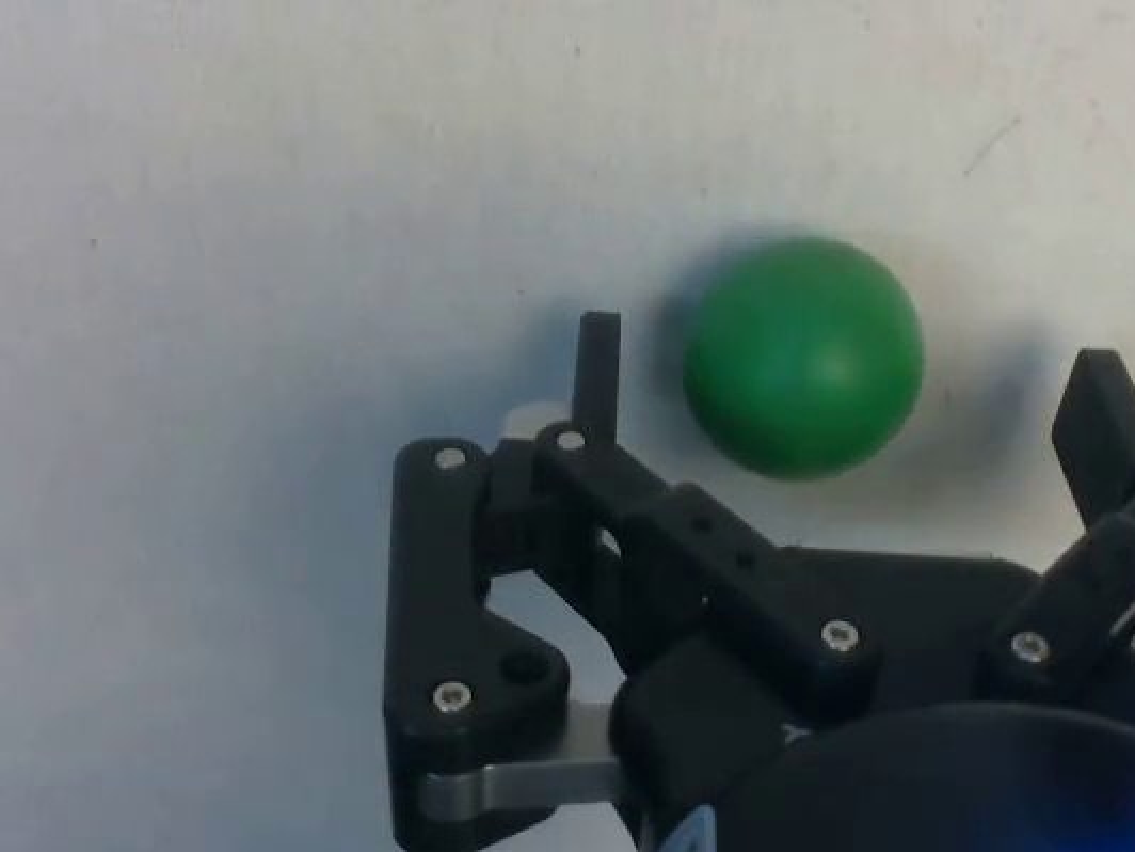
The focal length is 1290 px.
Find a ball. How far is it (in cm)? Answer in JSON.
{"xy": [805, 355], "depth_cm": 21.3}
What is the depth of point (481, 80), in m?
0.221
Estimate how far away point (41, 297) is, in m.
0.246
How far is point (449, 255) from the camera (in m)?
0.242
